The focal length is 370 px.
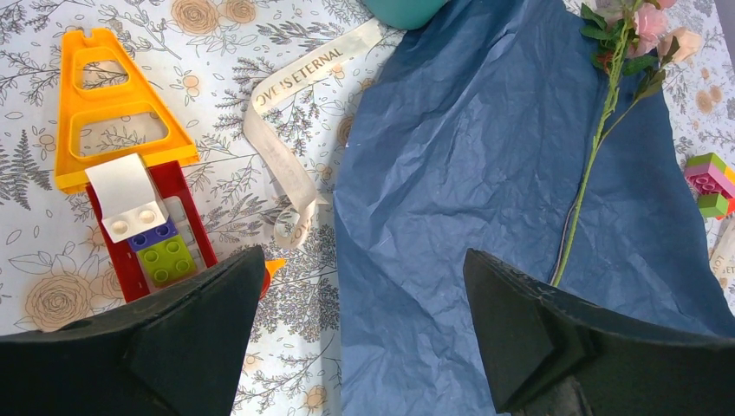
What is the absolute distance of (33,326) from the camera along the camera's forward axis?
0.872 ft

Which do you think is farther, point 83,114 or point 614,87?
point 614,87

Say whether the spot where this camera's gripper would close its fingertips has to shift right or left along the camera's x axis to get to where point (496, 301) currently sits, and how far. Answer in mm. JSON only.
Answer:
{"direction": "right", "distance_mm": 41}

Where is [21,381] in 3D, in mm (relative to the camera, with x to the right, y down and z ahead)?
(-46, 22, 49)

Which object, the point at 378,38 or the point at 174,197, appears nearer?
the point at 174,197

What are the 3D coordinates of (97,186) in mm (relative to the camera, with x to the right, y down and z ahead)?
(-175, -16, 237)

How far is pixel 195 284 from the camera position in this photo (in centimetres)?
10.2

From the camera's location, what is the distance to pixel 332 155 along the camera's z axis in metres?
0.36

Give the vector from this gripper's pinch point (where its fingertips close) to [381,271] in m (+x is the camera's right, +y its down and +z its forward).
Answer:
(0.014, 0.039, 0.211)

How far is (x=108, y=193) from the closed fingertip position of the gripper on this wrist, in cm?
18.9

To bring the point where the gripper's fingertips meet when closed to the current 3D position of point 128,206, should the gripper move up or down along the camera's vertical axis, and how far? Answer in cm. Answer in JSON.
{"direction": "up", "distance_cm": 2.2}

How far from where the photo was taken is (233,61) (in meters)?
0.34

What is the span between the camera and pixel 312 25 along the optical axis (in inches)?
14.83

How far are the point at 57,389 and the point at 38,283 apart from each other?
0.29 m

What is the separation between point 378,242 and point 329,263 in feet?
0.17

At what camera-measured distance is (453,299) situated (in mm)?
387

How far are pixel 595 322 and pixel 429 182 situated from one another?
31.4cm

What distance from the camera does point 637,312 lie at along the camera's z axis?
46.7 cm

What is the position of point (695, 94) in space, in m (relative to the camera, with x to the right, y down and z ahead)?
(0.526, -0.189, 0.595)

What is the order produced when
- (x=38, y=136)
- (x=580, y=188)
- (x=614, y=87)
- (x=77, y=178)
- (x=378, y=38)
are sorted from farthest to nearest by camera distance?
(x=614, y=87)
(x=580, y=188)
(x=378, y=38)
(x=38, y=136)
(x=77, y=178)

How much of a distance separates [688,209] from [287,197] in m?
0.56

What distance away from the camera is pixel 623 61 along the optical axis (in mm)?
518

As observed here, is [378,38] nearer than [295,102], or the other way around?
[295,102]

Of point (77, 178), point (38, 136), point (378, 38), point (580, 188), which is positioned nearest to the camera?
point (77, 178)

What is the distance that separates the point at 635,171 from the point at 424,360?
1.331 ft

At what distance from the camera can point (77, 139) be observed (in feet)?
0.92

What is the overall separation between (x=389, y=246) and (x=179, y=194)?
0.631ft
